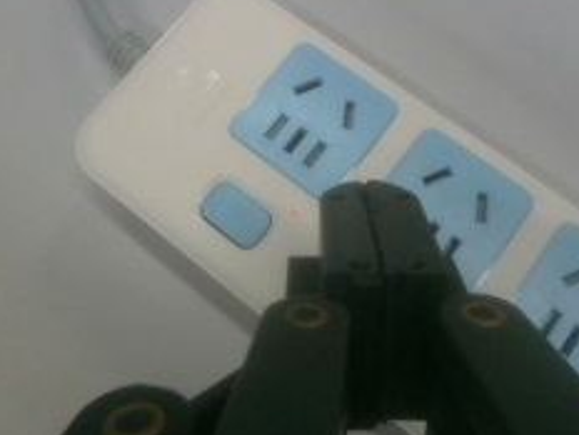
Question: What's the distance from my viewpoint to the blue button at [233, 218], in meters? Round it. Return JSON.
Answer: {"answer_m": 0.14}

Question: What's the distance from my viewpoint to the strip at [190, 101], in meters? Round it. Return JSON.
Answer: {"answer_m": 0.15}

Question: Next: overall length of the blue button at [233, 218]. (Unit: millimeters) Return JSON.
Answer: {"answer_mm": 18}

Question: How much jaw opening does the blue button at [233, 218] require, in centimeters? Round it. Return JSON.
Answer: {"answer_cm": 1}

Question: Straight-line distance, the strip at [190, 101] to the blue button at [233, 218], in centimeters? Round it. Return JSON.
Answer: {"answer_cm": 4}

